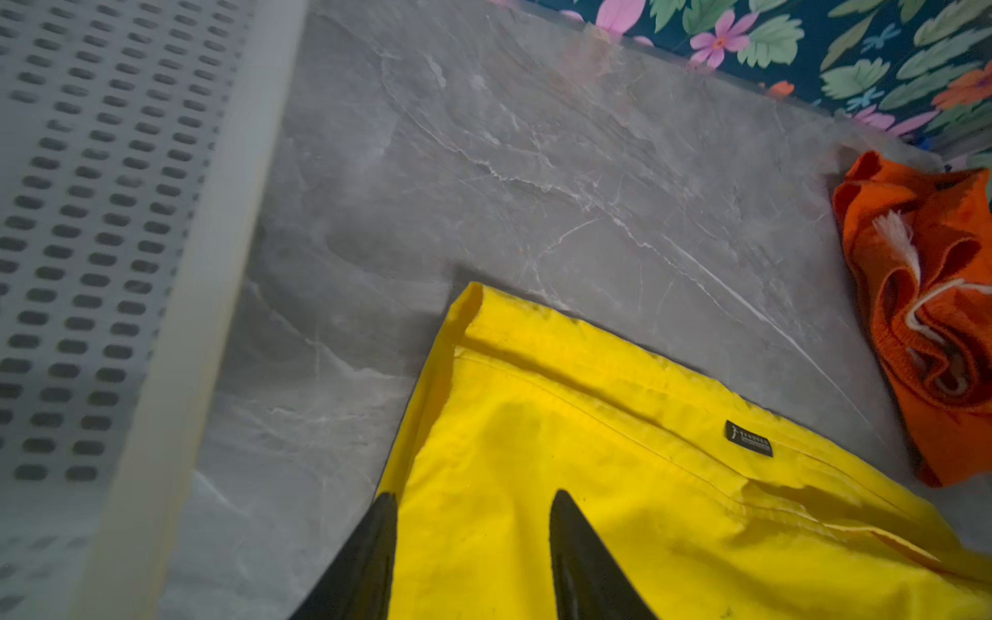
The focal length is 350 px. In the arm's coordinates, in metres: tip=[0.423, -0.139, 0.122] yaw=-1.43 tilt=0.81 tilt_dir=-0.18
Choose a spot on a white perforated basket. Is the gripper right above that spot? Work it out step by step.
White perforated basket: at (107, 215)
Spot straight below the gripper: (416, 473)
Gap right in the image ≈ -0.150 m
Gap up in the image ≈ 0.112 m
Image right, in the arm's axes = (cos(yaw), sin(yaw)) = (cos(-1.43), sin(-1.43)) = (0.140, -0.990)
Image up, in the arm's axes = (-sin(yaw), cos(yaw)) = (0.990, 0.140)
Move = gap right × image right + gap up × image up = -0.150 × (0.140, -0.990) + 0.112 × (0.990, 0.140) = (0.090, 0.164) m
Target = tip + move = (0.423, -0.139) + (0.090, 0.164) = (0.513, 0.025) m
Length of the move = √(0.090² + 0.164²) = 0.187 m
Lined up (within 0.02 m)? 0.187 ≥ 0.02, so no
